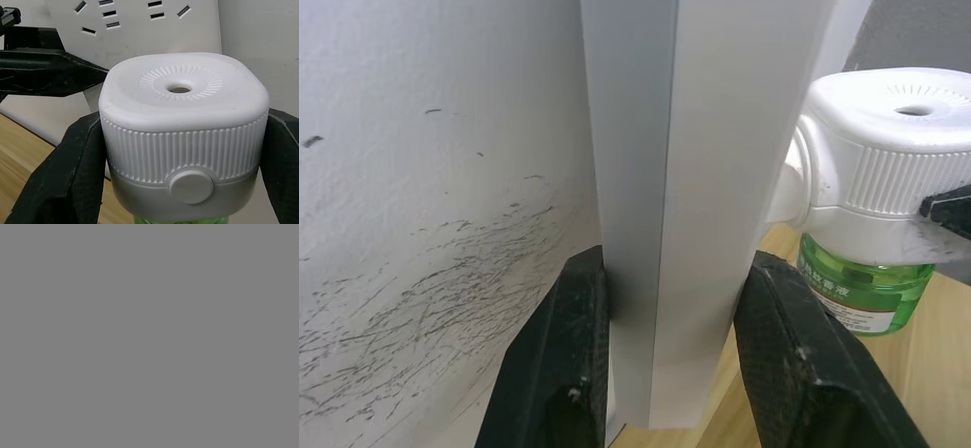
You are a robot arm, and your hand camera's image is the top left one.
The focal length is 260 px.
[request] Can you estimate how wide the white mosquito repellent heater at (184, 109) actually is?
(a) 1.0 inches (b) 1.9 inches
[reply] b
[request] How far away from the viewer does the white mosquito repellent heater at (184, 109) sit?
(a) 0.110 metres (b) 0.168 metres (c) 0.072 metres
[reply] c
